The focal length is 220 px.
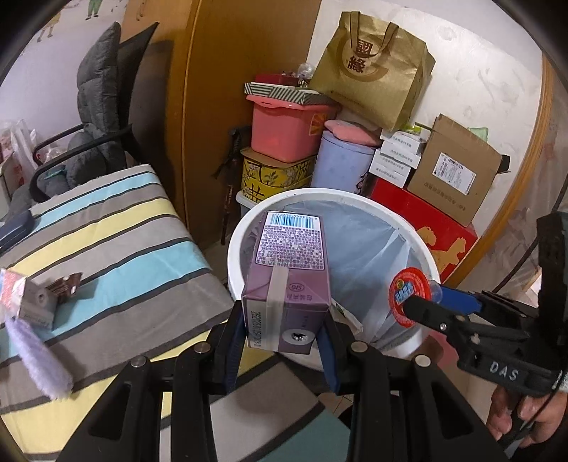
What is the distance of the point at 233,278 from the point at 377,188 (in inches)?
23.07

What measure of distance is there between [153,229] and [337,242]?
0.258 meters

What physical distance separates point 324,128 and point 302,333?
2.480 ft

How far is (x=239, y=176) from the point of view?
0.763 m

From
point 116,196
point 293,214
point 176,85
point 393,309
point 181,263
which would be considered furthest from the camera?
point 176,85

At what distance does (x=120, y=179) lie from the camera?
0.289 metres

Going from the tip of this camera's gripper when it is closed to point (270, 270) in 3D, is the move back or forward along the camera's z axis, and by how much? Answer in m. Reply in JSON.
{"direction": "back", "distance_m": 0.035}

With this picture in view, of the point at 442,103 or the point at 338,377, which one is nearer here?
the point at 338,377

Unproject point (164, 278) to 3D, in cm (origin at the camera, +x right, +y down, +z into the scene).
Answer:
(-10.8, 2.7, 18.0)

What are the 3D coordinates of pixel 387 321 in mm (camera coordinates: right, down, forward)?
(150, 102, 270)

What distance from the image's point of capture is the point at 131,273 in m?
0.174

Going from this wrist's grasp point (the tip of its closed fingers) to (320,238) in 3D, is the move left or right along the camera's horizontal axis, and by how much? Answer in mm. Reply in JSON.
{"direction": "right", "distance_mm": 21}

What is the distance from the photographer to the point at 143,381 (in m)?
0.052

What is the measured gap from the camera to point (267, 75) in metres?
0.523

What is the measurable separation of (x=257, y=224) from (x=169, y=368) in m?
0.207

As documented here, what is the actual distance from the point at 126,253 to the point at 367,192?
70.9 cm

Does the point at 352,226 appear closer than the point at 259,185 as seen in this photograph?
Yes

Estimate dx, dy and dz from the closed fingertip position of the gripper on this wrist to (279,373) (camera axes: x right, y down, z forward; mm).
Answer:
(-1, 57, 12)

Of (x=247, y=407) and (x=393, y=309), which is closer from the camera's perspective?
(x=247, y=407)

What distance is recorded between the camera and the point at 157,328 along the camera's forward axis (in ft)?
0.478

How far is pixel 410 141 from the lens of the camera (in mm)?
476

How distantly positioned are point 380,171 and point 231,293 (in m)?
0.589

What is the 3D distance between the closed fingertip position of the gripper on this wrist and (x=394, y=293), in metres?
0.098

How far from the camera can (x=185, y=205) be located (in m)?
0.670

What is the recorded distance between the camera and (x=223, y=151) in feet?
2.184

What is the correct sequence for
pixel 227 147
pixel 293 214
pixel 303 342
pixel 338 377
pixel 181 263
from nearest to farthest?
pixel 338 377 < pixel 303 342 < pixel 293 214 < pixel 181 263 < pixel 227 147

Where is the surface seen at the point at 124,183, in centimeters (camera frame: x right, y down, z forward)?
(-26.1, -10.9, 28.3)
